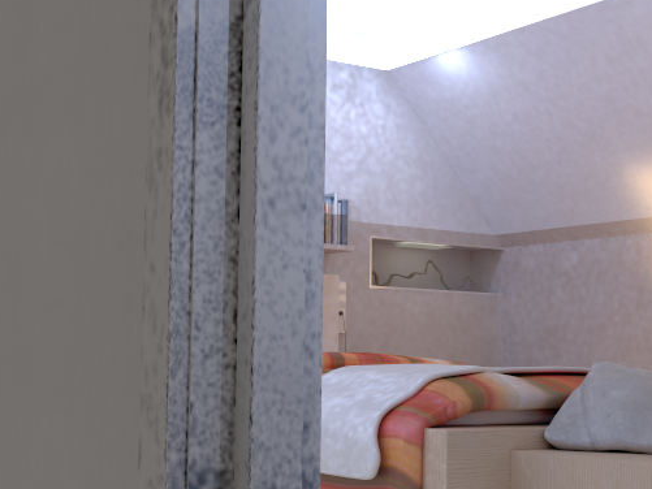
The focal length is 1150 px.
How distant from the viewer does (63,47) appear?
204 cm

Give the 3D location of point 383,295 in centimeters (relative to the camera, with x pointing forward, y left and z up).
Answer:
(662, -32, -29)

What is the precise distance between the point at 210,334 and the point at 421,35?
528 cm

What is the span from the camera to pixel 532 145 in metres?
6.41

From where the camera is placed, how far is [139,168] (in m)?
1.75

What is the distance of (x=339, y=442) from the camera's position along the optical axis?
122 inches

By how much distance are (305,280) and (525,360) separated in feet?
19.0

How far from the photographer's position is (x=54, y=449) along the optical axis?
6.43ft

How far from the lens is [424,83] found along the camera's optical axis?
21.8ft

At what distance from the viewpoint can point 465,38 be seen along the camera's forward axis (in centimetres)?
619

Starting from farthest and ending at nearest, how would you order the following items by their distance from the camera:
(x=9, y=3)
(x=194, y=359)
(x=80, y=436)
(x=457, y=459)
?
(x=457, y=459), (x=9, y=3), (x=80, y=436), (x=194, y=359)

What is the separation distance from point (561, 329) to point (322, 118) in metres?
5.57

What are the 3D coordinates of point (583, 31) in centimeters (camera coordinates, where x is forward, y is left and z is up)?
(566, -123, 102)

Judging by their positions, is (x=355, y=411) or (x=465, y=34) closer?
(x=355, y=411)

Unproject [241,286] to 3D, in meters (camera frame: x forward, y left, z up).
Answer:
(1.31, 0.10, -0.05)

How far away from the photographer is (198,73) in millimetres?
1312

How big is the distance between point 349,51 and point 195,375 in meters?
5.48

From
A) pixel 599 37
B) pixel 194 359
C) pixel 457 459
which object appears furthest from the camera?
pixel 599 37

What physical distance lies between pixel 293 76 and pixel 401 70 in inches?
213

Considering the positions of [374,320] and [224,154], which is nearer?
[224,154]

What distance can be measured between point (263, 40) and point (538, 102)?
5.01 meters

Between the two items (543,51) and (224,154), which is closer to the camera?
(224,154)

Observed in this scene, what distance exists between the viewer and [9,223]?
87.3 inches
